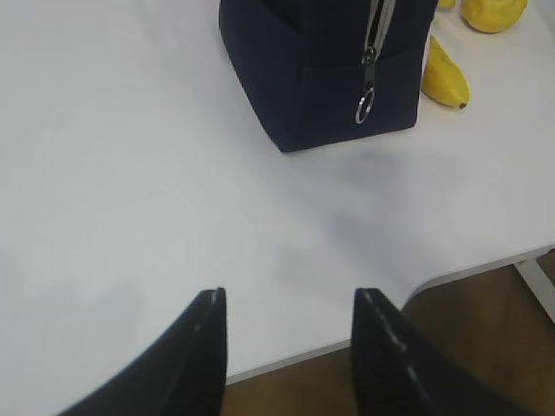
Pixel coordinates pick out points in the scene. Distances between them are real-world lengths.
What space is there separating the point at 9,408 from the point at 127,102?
11.12 inches

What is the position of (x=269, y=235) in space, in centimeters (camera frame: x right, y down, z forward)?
(-0.7, 2.2, 38.1)

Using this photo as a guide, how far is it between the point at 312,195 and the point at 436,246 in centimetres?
10.8

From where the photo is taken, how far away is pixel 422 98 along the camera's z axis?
1.607 ft

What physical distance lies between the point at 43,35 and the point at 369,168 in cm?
38.1

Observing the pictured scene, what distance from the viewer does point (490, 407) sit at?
7.0cm

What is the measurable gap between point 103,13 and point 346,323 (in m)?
0.45

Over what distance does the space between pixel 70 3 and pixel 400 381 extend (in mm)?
610

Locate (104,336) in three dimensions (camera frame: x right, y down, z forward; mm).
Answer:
(-117, 87, 325)

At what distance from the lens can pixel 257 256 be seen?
14.52 inches

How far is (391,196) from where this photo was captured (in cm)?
41.1

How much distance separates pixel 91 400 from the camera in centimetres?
7.3

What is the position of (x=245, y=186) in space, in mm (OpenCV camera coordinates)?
(-28, -19, 410)

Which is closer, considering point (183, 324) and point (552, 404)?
point (183, 324)

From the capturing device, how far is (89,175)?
0.41 meters

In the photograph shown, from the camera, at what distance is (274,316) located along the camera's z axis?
34.0cm

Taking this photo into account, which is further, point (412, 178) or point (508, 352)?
point (508, 352)

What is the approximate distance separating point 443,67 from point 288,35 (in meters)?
0.19

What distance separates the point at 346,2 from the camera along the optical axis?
0.33 m

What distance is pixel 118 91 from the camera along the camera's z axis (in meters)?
0.47

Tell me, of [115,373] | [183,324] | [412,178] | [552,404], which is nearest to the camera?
[183,324]

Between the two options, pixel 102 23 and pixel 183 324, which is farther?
pixel 102 23

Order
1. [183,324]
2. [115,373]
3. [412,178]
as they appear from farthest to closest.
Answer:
1. [412,178]
2. [115,373]
3. [183,324]
